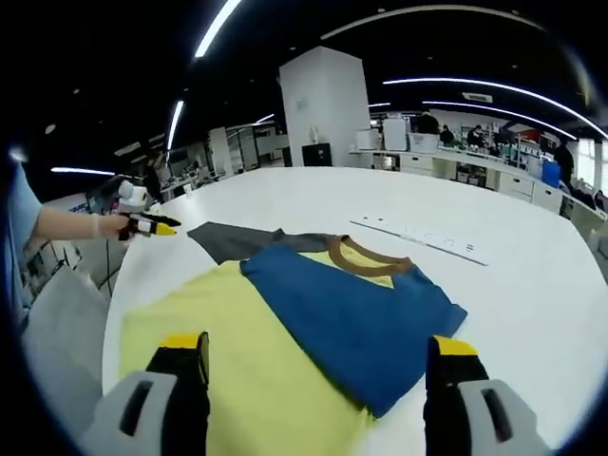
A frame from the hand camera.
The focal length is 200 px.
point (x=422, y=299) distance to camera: 20 centimetres
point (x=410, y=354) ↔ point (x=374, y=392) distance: 5 centimetres
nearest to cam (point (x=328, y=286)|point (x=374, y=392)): Point (x=374, y=392)
